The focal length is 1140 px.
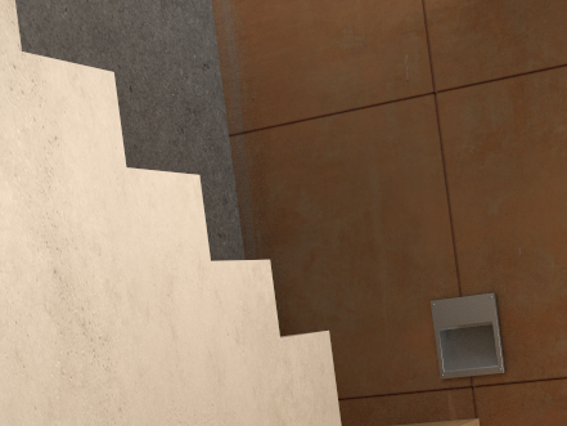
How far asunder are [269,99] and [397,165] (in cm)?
54

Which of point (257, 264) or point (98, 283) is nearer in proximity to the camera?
point (98, 283)

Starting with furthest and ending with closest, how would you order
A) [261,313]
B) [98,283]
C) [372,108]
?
[372,108], [261,313], [98,283]

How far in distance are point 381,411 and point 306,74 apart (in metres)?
1.18

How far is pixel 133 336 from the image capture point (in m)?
2.12

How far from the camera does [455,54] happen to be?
12.2 feet

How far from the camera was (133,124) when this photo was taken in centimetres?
363

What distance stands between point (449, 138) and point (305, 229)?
61 centimetres

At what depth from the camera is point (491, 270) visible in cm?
365

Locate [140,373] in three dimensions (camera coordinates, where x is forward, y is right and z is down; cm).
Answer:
(212, -26, 30)

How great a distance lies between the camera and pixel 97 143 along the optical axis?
2122 millimetres

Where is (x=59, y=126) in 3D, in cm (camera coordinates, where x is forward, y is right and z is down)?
(204, -38, -15)

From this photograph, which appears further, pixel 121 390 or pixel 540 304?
pixel 540 304

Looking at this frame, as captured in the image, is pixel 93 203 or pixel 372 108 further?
pixel 372 108

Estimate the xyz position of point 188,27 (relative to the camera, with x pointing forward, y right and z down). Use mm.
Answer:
(4013, -320, -627)

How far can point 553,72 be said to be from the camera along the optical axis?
11.7 feet

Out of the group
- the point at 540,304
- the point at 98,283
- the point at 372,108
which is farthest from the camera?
the point at 372,108

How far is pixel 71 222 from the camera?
6.63ft

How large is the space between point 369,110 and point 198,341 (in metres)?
1.74

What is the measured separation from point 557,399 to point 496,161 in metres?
0.79

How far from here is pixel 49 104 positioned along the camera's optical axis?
203 centimetres

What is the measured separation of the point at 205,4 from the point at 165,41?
1.10 feet

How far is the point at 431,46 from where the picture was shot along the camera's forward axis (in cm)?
377
